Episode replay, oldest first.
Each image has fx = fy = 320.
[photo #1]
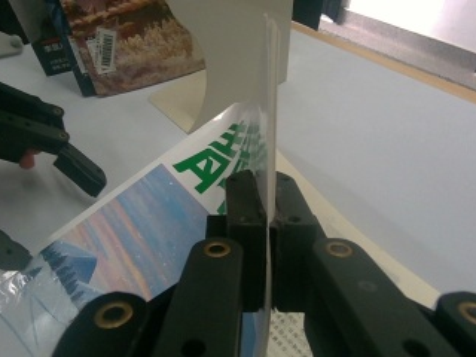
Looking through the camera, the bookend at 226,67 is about 29.0 centimetres away.
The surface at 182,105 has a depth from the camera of 34.3 centimetres.
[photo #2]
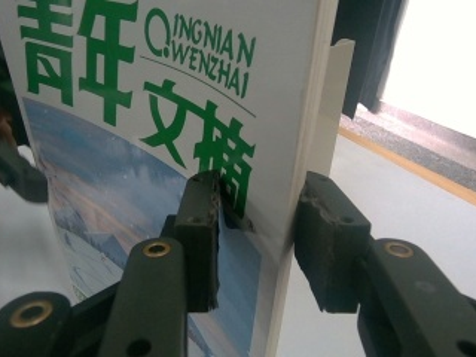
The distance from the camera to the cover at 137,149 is 13.5 centimetres.
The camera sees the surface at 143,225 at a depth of 16.0 centimetres.
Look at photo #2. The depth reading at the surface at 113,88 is 12.6 centimetres.
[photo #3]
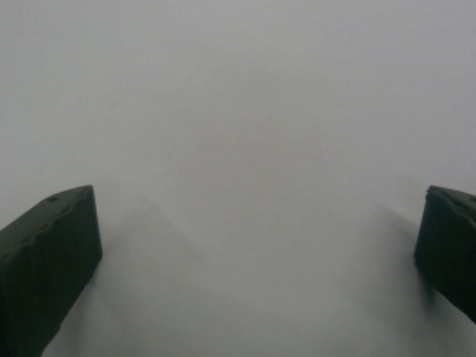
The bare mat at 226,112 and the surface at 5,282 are 8.4 centimetres apart.
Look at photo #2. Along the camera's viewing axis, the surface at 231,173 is 9.4 centimetres out.
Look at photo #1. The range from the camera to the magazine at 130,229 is 23.4 centimetres.
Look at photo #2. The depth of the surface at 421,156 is 160.1 centimetres.
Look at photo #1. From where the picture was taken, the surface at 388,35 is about 169.2 centimetres away.
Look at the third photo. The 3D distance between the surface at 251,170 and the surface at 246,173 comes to 0.2 centimetres.
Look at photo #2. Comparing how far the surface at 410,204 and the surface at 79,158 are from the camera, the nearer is the surface at 79,158.
